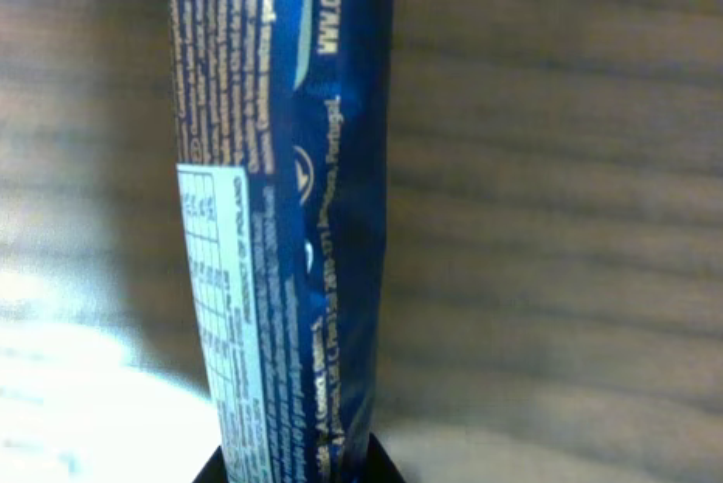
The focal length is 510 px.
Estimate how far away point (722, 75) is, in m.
0.08
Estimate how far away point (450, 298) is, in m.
0.09
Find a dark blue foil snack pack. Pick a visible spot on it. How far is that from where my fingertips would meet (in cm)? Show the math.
Where the fingertips would meet: pixel (290, 459), depth ≈ 9.5 cm
Dark blue foil snack pack: pixel (292, 233), depth ≈ 5.3 cm
Ahead = object depth - fingertip depth = 5.3 - 9.5 = -4.2 cm
Right of the fingertips ≈ 0.1 cm
Down from the fingertips ≈ -3.9 cm
Straight-line distance = √(ahead² + right² + down²) = √((-4.2)² + 0.1² + (-3.9)²) = 5.7 cm
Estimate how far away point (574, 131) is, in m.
0.08
